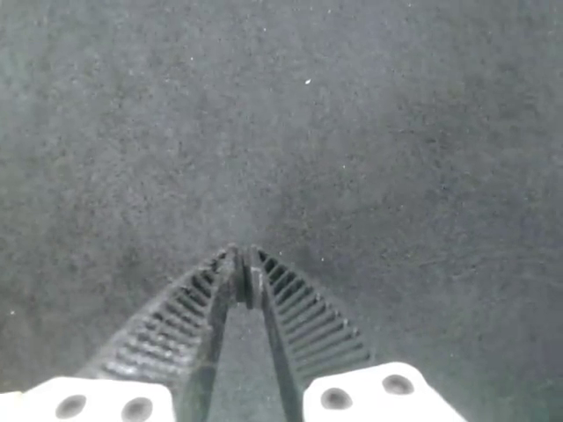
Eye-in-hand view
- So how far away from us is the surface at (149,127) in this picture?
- about 5.5 in
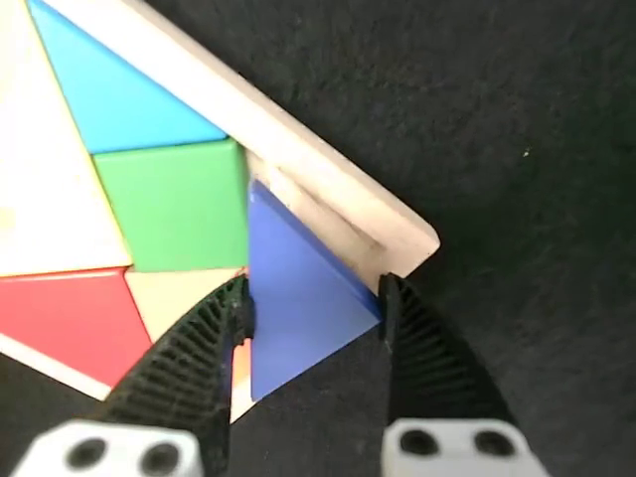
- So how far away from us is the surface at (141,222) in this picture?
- about 4.7 in
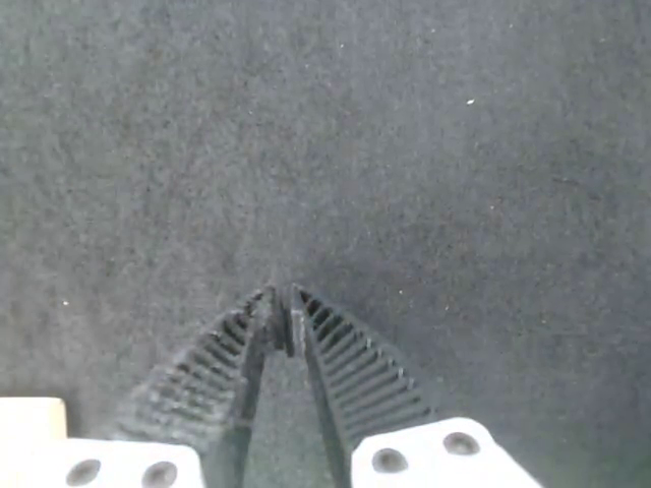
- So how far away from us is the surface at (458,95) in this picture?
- about 5.3 in
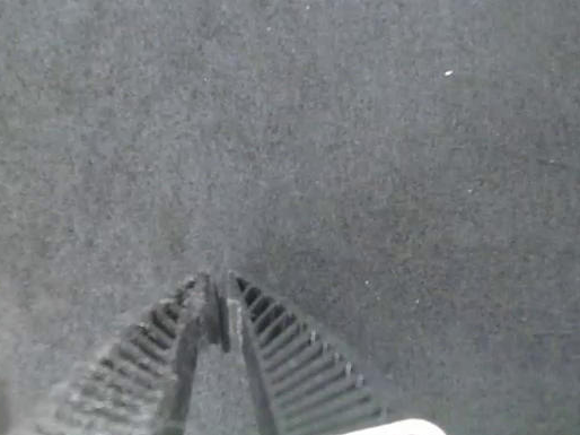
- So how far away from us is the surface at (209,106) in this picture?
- about 5.3 in
